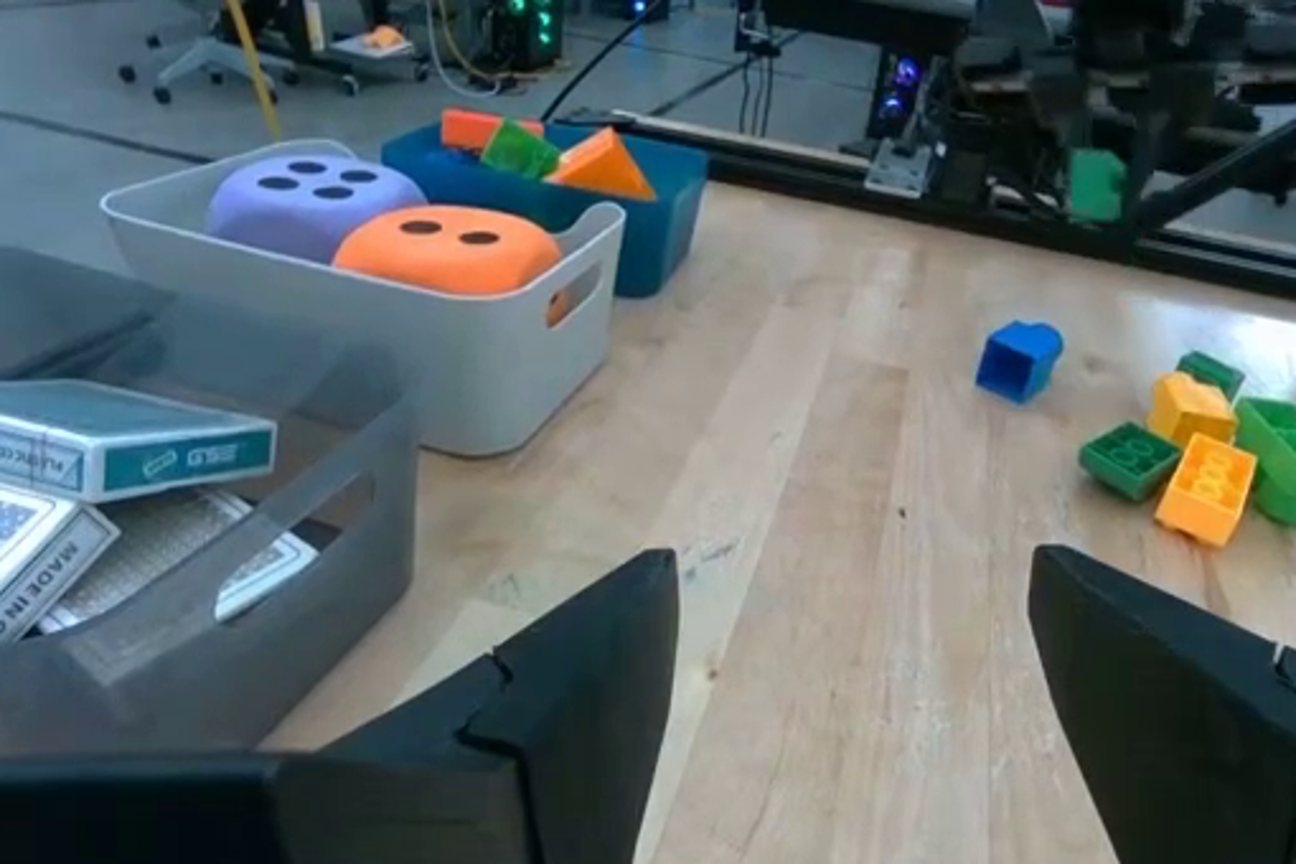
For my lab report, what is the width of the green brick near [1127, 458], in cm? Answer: 3.7 cm
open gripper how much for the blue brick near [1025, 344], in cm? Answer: 4.1 cm
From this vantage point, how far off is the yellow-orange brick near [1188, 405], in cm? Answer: 43.6 cm
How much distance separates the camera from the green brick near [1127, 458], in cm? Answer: 41.0 cm
